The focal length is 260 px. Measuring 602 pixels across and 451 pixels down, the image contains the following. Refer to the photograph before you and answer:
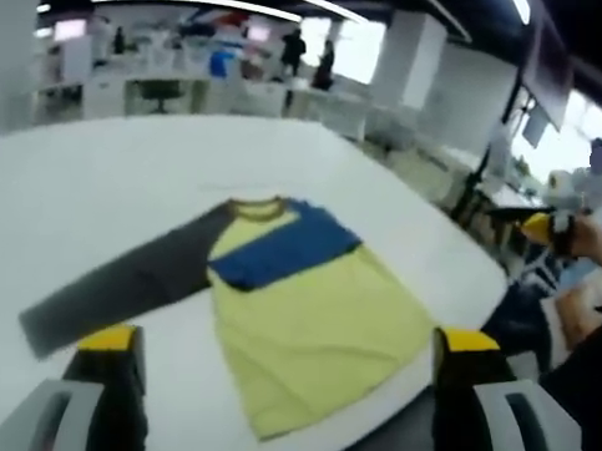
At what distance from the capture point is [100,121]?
761mm

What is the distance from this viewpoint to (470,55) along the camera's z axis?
329.6 cm

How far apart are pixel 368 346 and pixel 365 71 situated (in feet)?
17.351

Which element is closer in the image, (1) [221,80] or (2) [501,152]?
(2) [501,152]

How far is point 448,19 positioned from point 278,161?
445.5cm

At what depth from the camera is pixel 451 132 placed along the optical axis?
408.3cm

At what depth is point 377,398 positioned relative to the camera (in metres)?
0.298

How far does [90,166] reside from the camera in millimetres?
524

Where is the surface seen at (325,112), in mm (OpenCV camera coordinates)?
(242, -1049, 2313)

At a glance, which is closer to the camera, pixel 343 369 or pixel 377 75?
pixel 343 369

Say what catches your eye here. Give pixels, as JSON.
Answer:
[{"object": "white table", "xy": [15, 202]}]

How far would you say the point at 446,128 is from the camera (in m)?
4.137

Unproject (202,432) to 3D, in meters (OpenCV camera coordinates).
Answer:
(-0.104, 0.230, 0.210)

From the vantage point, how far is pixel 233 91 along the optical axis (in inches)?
83.11

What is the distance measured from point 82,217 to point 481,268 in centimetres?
99.0

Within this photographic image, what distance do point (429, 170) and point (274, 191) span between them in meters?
4.115

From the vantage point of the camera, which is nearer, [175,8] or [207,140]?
[207,140]

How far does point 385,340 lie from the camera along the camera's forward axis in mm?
379
